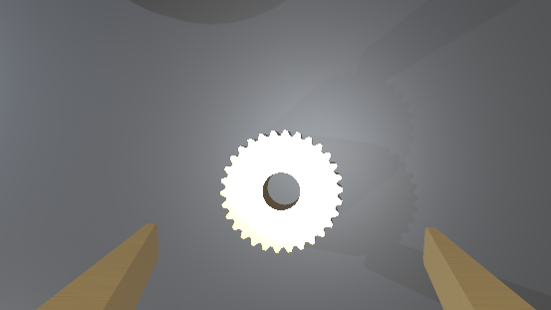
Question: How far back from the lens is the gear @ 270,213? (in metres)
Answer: It's roughly 0.195 m from the lens.

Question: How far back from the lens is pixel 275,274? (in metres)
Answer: It's roughly 0.216 m from the lens.

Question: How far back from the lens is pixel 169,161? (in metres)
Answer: It's roughly 0.218 m from the lens.

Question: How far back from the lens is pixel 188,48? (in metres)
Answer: It's roughly 0.217 m from the lens.

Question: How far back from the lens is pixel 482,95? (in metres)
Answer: It's roughly 0.210 m from the lens.

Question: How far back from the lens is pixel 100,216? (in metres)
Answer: It's roughly 0.220 m from the lens.

